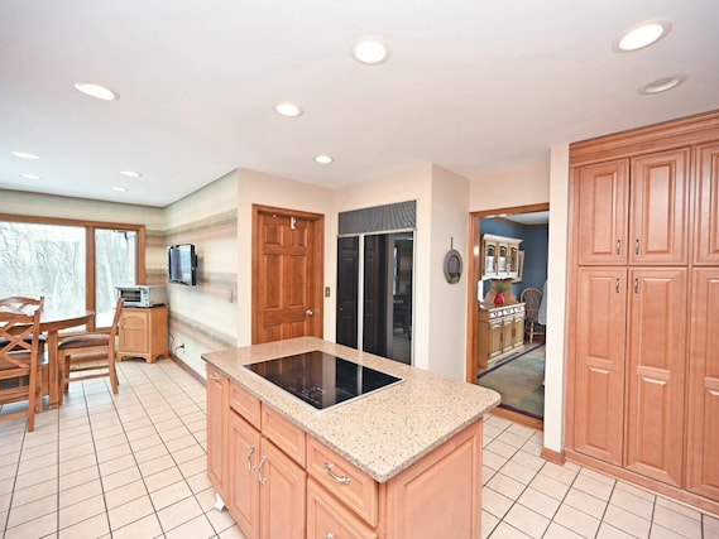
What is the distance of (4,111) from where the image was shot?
2118mm

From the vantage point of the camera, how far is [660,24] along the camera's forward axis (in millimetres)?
1185

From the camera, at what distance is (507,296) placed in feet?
17.2

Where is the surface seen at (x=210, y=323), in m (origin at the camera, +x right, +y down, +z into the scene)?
(-1.73, 0.64, 3.79)

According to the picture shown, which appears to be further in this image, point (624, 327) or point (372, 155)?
point (372, 155)

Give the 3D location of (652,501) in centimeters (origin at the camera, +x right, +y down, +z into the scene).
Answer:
(189, 149, 195)

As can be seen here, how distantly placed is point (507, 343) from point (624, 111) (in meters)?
3.88

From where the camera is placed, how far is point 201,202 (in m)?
4.07

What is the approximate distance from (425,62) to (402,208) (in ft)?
5.68

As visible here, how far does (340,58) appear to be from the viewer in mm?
1466

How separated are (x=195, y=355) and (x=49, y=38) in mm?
3564

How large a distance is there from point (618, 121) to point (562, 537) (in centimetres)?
251

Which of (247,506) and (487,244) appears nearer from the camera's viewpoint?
(247,506)

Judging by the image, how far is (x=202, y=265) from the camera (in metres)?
4.02

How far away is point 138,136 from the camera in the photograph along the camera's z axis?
8.14 feet

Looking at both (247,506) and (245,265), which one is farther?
(245,265)

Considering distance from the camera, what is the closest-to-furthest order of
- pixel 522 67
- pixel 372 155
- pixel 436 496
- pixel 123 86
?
pixel 436 496, pixel 522 67, pixel 123 86, pixel 372 155

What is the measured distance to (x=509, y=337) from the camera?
5.07m

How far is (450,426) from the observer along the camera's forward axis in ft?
3.88

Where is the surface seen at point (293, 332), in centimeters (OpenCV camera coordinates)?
(-77, 75, 379)

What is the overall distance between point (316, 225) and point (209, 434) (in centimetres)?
253

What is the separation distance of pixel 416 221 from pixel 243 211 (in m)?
1.74

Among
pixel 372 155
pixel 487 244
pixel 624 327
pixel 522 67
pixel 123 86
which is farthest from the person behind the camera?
pixel 487 244
